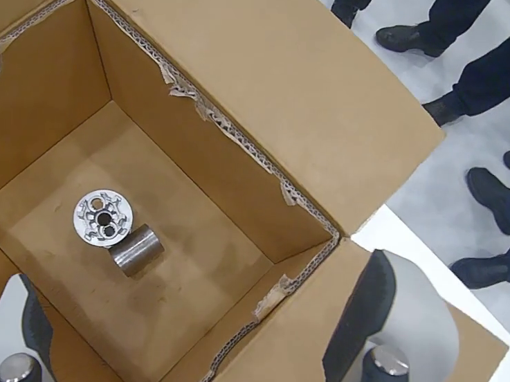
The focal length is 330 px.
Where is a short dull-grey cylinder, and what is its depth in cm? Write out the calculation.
Position in the image: (138, 251)
Opposite edges: (117, 265), (157, 236)
Size in the image = √((157 − 117)² + (265 − 236)²) = 49 px
True size ≈ 5.0 cm
Distance from the camera = focal length × true size ÷ size in the image = 330 × 5.0 ÷ 49 = 33.7 cm
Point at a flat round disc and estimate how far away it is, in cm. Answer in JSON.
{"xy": [103, 218], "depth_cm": 33.2}
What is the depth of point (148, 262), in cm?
36.0
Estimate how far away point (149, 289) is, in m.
0.374
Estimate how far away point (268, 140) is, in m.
0.251
